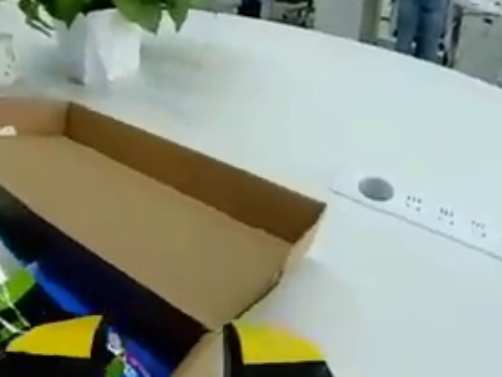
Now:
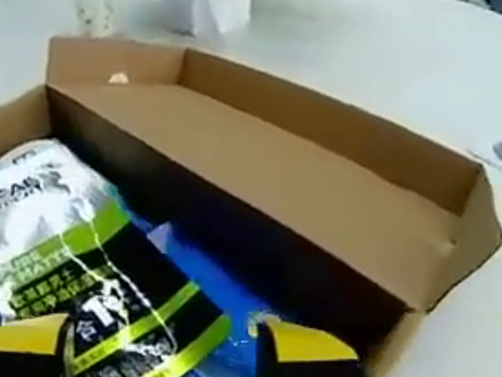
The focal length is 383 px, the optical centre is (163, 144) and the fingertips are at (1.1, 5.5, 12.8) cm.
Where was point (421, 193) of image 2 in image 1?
[267, 229]
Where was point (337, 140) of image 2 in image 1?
[194, 186]
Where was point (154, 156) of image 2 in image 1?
[23, 207]
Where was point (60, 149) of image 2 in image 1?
out of view
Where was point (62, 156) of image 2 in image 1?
out of view
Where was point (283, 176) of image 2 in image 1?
[130, 222]
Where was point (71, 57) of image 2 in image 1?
out of view
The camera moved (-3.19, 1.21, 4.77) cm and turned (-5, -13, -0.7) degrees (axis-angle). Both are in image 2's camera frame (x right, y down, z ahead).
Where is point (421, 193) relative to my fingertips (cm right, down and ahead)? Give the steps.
Same point in image 1: (267, 229)
Lens distortion: too large to triangulate
Depth by eye ~ 22.6 cm
Right of the camera ~ 18.3 cm
Down from the camera ~ 3.5 cm
From the fingertips = (right, down, depth) - fingertips = (18.3, 3.5, 22.6) - (1.1, 5.5, 12.8) = (17.2, -2.0, 9.8) cm
Would the fingertips close on that exact spot? no
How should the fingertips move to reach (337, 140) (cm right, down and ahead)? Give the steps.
Same point in image 1: (194, 186)
Lens distortion: too large to triangulate
Depth by eye ~ 27.5 cm
Right of the camera ~ 13.5 cm
Down from the camera ~ -0.3 cm
From the fingertips = (right, down, depth) - fingertips = (13.5, -0.3, 27.5) - (1.1, 5.5, 12.8) = (12.4, -5.8, 14.7) cm
Would the fingertips close on that exact spot? no
